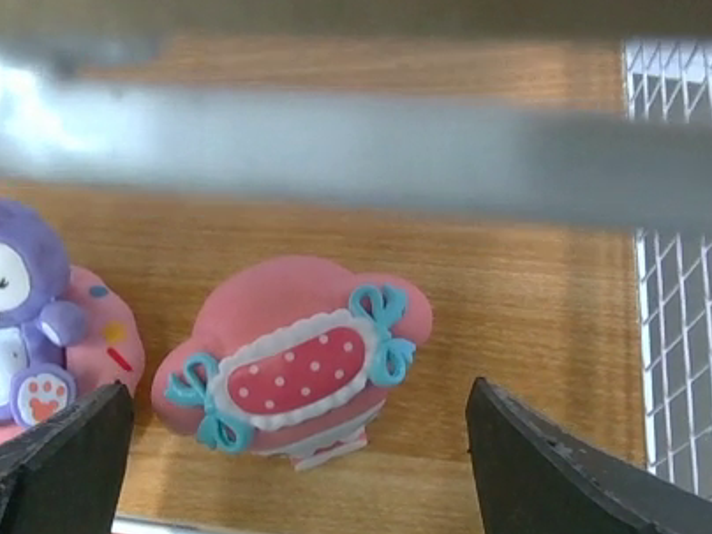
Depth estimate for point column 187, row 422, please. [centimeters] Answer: 12.9 centimeters
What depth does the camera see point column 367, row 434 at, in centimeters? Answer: 16.9 centimeters
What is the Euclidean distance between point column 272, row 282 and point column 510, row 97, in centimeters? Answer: 12.1 centimeters
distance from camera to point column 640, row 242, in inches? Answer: 7.7 inches
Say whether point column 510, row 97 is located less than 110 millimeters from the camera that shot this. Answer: nope
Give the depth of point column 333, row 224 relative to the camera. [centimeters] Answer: 20.0 centimeters
